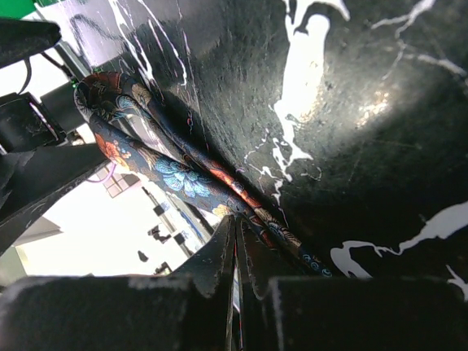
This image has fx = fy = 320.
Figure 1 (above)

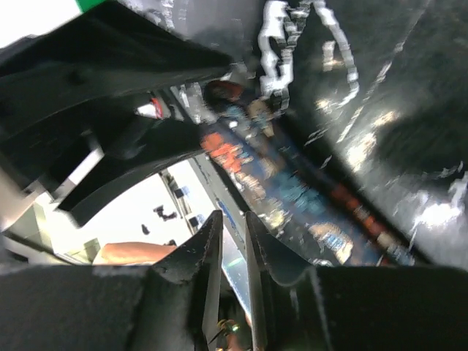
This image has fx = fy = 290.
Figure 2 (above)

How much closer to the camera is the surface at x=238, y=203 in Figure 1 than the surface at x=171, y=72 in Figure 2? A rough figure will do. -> 2 cm
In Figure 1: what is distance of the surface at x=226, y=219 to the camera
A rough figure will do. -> 13 cm
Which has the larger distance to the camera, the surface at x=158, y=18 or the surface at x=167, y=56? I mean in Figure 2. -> the surface at x=158, y=18
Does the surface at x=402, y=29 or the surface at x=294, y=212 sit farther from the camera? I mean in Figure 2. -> the surface at x=294, y=212
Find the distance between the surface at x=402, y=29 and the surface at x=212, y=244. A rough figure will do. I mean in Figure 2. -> 9 cm
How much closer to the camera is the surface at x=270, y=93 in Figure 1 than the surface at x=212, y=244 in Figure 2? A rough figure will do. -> 3 cm
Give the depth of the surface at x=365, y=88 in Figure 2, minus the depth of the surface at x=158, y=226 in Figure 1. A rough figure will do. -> -259 cm
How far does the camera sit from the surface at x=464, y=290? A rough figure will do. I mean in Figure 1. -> 3 cm
